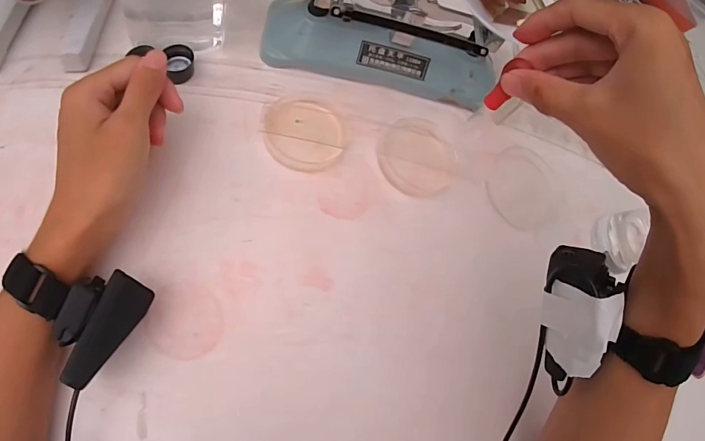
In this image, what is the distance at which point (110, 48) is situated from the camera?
0.986ft

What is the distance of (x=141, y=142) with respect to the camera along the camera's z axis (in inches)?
8.98

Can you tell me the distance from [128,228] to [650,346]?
0.317m

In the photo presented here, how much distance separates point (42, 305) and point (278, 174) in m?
0.177

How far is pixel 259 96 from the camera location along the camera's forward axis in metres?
0.325

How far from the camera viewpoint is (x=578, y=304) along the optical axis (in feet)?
0.671

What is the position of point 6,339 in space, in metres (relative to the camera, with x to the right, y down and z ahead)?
(-0.181, 0.055, 0.181)

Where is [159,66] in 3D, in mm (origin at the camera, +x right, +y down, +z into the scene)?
(-109, -95, 240)

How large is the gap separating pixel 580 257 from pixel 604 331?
4.0 cm

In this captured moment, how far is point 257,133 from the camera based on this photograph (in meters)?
0.315

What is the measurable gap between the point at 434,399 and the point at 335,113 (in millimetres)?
220

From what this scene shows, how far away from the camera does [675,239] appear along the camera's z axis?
0.160 metres

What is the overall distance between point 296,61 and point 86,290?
0.223 m

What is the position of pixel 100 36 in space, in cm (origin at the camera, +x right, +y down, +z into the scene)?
(-19.4, -15.8, 30.4)

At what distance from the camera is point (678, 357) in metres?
0.179

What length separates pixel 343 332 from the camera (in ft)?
0.963

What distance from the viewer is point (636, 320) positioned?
0.195 meters

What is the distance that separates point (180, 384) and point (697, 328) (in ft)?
0.970
